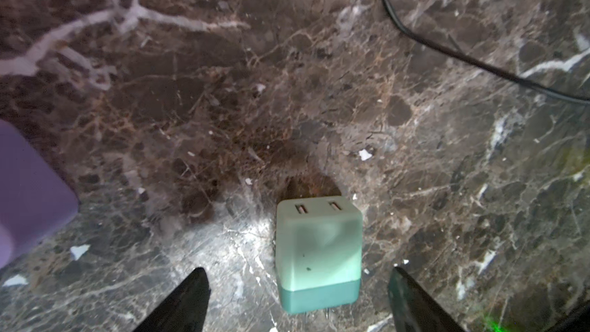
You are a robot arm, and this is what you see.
Taken left-right from the claw, the mint charger cube at <318, 248> is located 10mm right.
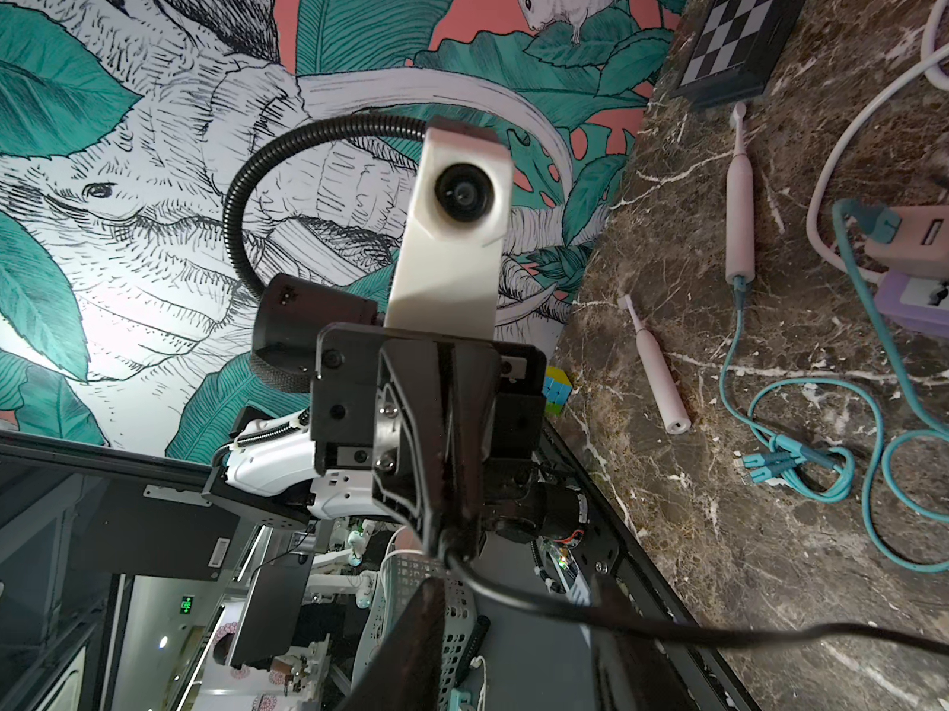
Taken left-right from the claw, the pink charger at <927, 241> is located 209mm right.
